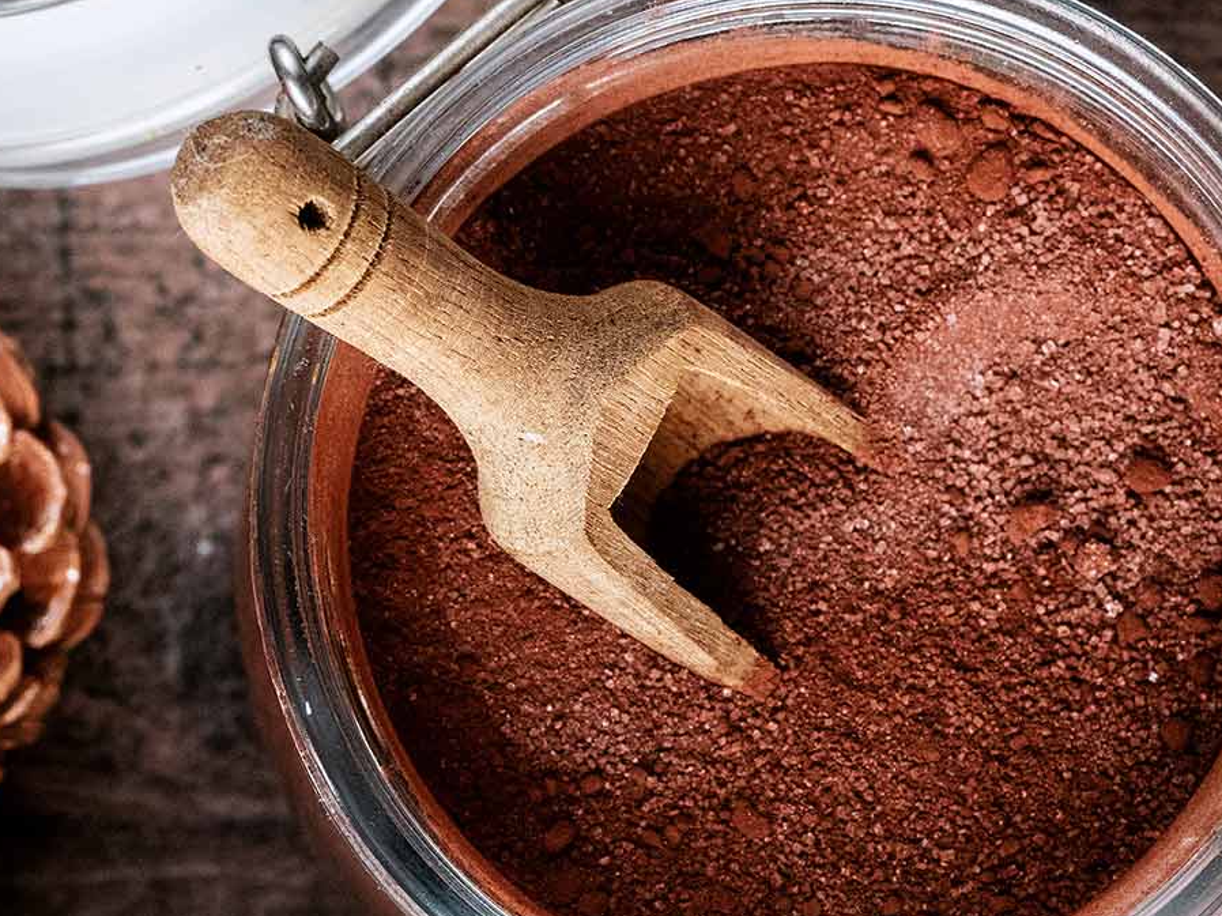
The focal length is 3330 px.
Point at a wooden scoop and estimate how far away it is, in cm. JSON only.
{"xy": [512, 369], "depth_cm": 30.1}
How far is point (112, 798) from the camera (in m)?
0.377
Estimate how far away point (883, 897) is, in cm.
31.8
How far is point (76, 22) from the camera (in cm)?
33.3
